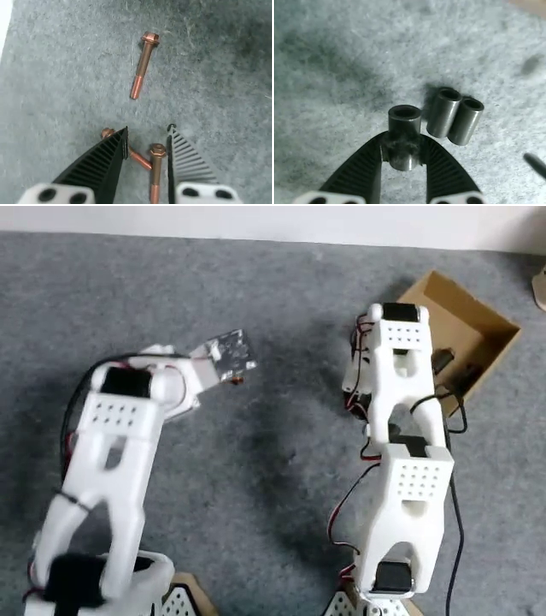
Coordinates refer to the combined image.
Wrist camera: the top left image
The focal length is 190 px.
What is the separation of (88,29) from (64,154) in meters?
0.189

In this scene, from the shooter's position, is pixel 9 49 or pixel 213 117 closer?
pixel 213 117

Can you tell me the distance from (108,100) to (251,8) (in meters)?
0.177

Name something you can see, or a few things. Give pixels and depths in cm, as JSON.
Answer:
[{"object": "crossed bolt", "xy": [138, 159], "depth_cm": 23.0}]

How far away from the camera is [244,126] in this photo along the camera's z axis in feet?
0.595

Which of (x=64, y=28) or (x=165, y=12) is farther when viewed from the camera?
(x=64, y=28)

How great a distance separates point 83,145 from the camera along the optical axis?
277mm

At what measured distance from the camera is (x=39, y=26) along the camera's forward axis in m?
0.287

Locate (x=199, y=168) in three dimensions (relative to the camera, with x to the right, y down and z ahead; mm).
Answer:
(30, 32, 91)

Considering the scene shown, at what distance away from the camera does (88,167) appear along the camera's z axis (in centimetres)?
9.3

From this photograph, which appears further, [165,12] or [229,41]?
[165,12]

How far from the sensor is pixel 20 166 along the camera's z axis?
1.170ft

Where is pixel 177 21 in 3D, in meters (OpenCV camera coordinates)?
(0.042, -0.081, 0.195)

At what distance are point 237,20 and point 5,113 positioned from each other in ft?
1.296

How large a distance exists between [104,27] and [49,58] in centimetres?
10.7

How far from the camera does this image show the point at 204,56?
0.615ft

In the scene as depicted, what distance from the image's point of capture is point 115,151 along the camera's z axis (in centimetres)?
10.8

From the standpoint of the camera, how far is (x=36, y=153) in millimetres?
331
